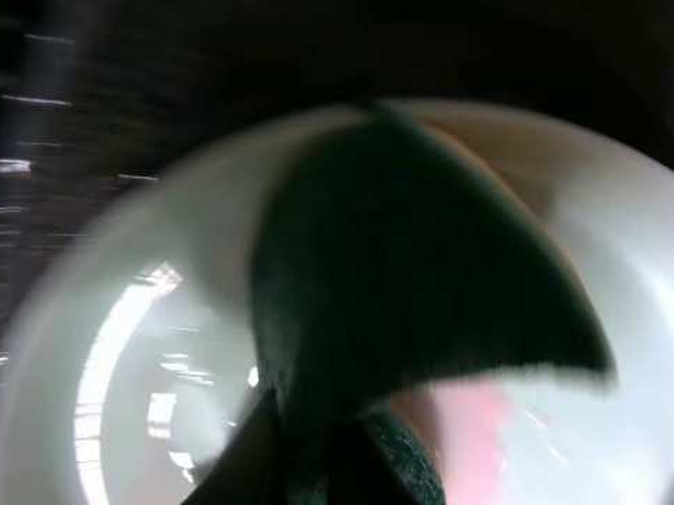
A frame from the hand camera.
distance camera to point (216, 441) (inches):
4.5
line length point (409, 226) to point (216, 441) (inches):
2.9
point (409, 226) depth value (inches):
4.1
distance camera to point (464, 206) (inches):
4.1
camera depth of point (434, 396) (inches):
4.7
